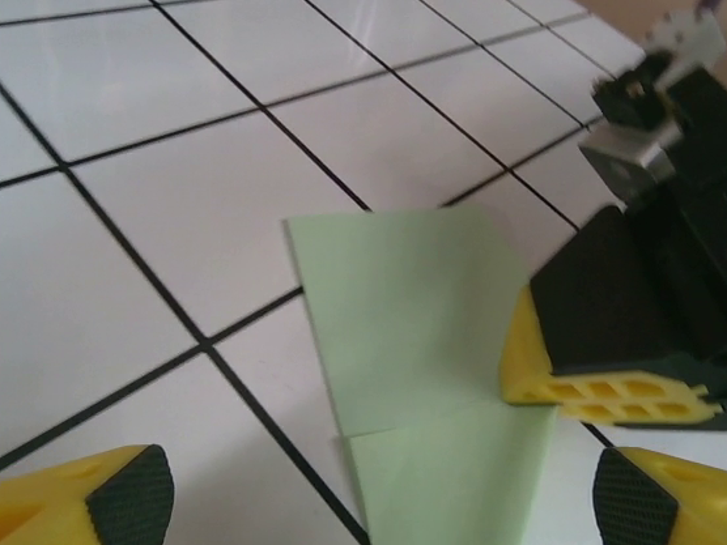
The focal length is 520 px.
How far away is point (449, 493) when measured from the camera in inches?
6.80

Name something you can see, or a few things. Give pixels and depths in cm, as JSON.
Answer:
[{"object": "sheet", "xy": [404, 332], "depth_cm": 20.9}]

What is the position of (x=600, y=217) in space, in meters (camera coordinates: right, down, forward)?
(0.074, -0.017, 0.160)

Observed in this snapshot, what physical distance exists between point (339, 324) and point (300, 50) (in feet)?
0.633

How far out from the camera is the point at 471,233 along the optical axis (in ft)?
0.841

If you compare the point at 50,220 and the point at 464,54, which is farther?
the point at 464,54

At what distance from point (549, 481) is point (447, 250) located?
109 millimetres

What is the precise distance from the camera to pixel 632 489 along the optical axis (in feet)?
0.263

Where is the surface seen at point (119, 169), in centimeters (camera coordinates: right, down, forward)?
(-10.2, -4.3, 21.9)

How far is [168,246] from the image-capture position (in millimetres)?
203

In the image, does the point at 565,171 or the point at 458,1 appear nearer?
the point at 565,171

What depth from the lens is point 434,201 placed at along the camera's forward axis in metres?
0.264

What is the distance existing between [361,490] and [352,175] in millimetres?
150

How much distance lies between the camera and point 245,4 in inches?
12.90

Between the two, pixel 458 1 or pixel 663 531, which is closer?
pixel 663 531

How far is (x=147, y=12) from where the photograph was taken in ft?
0.962

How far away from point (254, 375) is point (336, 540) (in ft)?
0.196

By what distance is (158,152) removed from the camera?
0.231 metres
